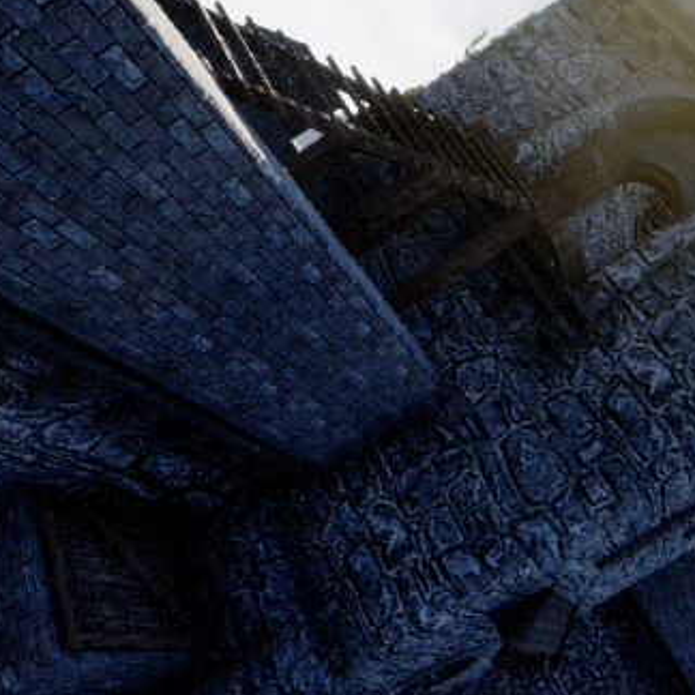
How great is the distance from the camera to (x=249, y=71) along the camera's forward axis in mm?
10767

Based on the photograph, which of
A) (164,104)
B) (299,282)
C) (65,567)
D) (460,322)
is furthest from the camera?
(460,322)

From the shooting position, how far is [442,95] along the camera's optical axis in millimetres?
14623

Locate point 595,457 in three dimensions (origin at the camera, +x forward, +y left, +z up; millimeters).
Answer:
(10283, -3899, -1729)

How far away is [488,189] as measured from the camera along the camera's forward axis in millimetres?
9330

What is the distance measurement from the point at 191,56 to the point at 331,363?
174 inches

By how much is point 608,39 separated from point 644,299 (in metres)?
5.80

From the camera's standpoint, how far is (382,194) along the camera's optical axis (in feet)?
29.5

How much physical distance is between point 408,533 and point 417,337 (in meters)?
3.51

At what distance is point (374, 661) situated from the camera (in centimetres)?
1079

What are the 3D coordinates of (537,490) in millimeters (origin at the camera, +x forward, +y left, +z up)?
(10464, -3022, -2252)

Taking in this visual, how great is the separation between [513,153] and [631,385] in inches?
168

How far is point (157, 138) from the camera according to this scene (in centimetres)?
592

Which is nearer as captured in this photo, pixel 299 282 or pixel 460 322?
pixel 299 282

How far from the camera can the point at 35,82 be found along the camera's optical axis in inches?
207

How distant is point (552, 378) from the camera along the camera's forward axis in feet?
36.4

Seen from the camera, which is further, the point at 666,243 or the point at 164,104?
the point at 666,243

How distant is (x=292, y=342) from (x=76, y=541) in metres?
4.26

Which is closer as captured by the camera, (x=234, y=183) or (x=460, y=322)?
(x=234, y=183)

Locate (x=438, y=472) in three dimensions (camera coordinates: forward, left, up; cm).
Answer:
(1126, -156, -210)

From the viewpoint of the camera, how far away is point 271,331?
27.7 ft

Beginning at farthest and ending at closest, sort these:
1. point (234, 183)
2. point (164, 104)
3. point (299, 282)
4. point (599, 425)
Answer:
point (599, 425) > point (299, 282) > point (234, 183) > point (164, 104)

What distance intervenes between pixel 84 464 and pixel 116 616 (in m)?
2.12
